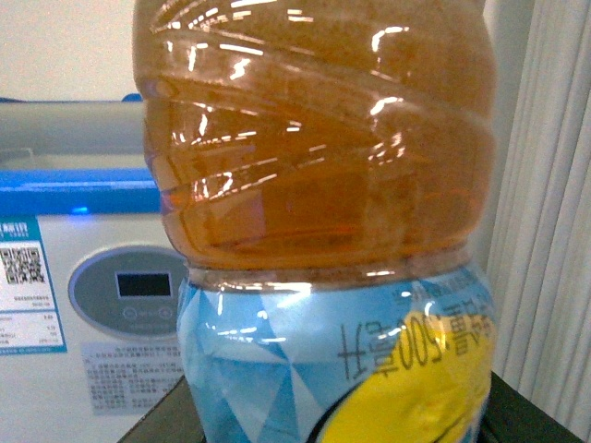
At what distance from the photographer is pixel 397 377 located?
0.223ft

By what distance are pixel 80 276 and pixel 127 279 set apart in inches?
1.09

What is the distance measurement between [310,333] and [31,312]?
0.241 m

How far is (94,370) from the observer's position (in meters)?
0.250

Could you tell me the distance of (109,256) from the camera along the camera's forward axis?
0.220 metres

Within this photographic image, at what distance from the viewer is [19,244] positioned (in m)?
0.217

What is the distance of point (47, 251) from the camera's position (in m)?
0.220

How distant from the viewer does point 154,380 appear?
25.5 cm

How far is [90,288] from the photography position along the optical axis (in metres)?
0.226

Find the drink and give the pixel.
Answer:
(324, 185)

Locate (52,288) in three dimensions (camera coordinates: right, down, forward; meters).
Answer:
(-0.153, 0.039, 0.229)

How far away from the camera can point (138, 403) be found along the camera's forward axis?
10.30 inches

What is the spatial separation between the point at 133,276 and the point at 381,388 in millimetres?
196

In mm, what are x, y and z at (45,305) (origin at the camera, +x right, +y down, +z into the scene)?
(-159, 50, 232)

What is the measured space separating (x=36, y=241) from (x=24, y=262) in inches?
0.67
